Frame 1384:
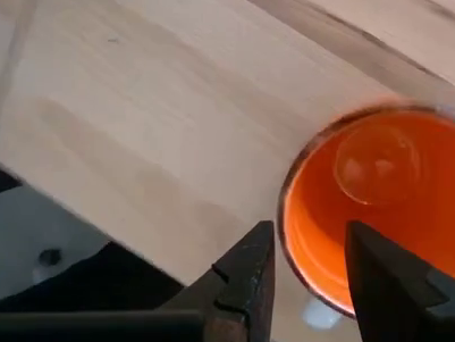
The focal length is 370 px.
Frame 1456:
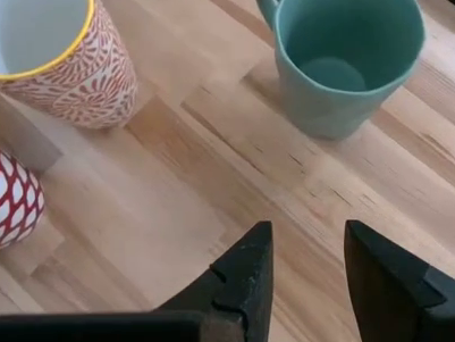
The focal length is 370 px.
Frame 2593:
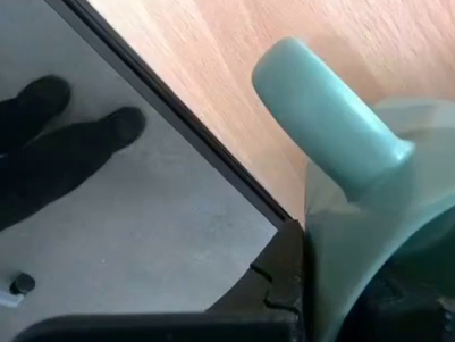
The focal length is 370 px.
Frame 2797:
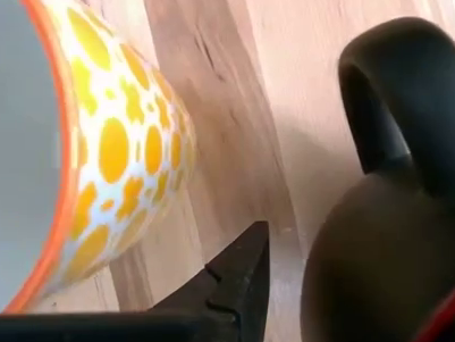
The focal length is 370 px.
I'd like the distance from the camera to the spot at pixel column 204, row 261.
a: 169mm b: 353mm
a
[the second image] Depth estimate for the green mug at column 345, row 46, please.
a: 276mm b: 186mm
a
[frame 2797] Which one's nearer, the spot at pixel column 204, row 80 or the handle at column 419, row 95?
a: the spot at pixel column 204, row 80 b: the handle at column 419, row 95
b
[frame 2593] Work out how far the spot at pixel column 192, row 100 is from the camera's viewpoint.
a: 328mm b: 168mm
b
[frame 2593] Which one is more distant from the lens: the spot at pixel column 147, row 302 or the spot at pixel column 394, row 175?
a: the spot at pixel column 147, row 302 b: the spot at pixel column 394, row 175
a
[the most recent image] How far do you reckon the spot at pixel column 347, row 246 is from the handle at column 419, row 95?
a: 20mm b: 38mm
b
